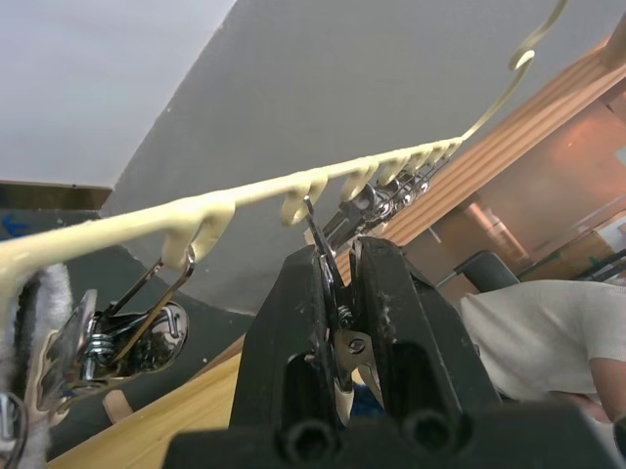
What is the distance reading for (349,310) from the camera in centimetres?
8.7

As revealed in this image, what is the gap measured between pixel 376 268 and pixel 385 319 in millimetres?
15

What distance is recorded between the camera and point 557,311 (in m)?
0.886

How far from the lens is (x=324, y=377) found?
0.064 meters

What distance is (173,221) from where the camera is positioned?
0.252 feet

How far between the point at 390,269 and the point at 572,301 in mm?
997

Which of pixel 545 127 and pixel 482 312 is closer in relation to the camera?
pixel 545 127

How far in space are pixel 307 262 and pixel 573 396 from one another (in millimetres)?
1061

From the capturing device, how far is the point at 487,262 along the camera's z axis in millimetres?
1103

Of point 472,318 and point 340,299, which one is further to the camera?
point 472,318

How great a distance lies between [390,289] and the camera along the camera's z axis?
7.3 centimetres

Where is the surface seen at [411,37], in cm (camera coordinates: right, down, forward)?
(18.5, -36.3, 71.1)

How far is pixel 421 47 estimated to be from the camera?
2.319ft

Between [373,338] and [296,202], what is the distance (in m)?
0.051

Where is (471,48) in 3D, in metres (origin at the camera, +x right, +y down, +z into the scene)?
(0.278, -0.321, 0.665)

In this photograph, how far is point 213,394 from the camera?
0.330 m

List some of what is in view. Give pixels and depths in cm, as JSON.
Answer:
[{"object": "light shirt", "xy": [538, 332], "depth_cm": 90.1}]

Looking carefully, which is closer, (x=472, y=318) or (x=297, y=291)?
(x=297, y=291)
